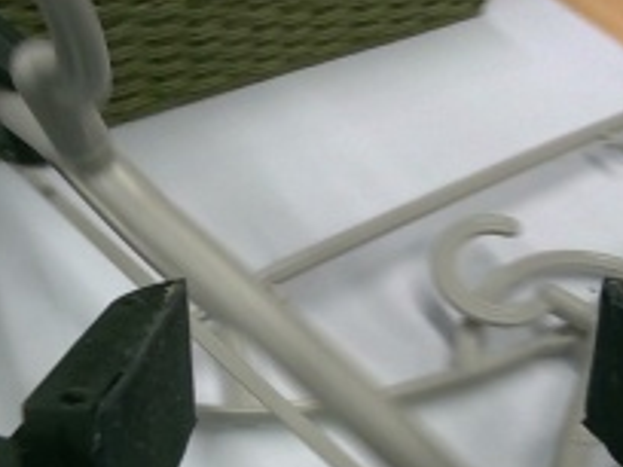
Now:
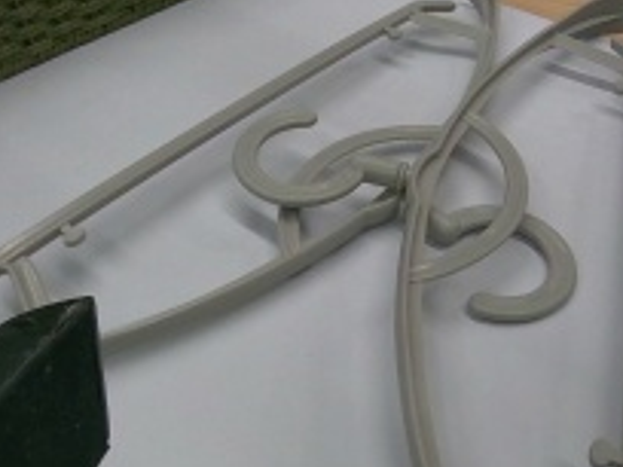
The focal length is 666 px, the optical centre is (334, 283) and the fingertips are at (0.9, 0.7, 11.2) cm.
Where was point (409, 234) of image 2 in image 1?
[582, 378]
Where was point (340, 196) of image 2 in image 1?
[523, 324]
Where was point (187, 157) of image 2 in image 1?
[390, 236]
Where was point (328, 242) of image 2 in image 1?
[501, 365]
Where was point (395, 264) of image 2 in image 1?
[562, 403]
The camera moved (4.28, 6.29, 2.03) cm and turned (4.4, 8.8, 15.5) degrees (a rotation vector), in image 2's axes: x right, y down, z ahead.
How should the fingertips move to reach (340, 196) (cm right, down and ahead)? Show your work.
In image 1: (523, 324)
Lens distortion: small
Without the rotation = (523, 324) rotated by (-4.4, -8.8, -15.5) degrees = (429, 336)
Shift in y = 336 - 196 = 140 px
Pixels from centre = 336 - 283 = 53 px
Depth = (focal length × move down - pixels from centre × move ahead) / shift = (666 × 6.29 - 53 × 2.03) / 140 = (4189.14 - 107.59) / 140 = 4081.55 / 140 = 29.2 cm
Right of the camera = (x - centre x) × depth / focal length = (340 - 334) × 29.2 / 666 = 0.3 cm
Down from the camera = (y - centre y) × depth / focal length = (196 - 283) × 29.2 / 666 = -3.8 cm
From the fingertips = (right, down, depth) - fingertips = (0.3, -3.8, 29.2) - (0.9, 0.7, 11.2) = (-0.6, -4.5, 18.0) cm
Between the fingers? no
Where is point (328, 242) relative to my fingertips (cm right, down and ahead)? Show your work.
In image 1: (501, 365)
Lens distortion: small
Without the rotation = (501, 365) rotated by (-4.4, -8.8, -15.5) degrees = (420, 380)
Shift in y = 380 - 242 = 138 px
Pixels from centre = 380 - 283 = 97 px
Depth = (focal length × move down - pixels from centre × move ahead) / shift = (666 × 6.29 - 97 × 2.03) / 138 = (4189.14 - 196.91) / 138 = 3992.23 / 138 = 28.9 cm
Right of the camera = (x - centre x) × depth / focal length = (328 - 334) × 28.9 / 666 = -0.3 cm
Down from the camera = (y - centre y) × depth / focal length = (242 - 283) × 28.9 / 666 = -1.8 cm
From the fingertips = (right, down, depth) - fingertips = (-0.3, -1.8, 28.9) - (0.9, 0.7, 11.2) = (-1.2, -2.5, 17.7) cm
Between the fingers? no
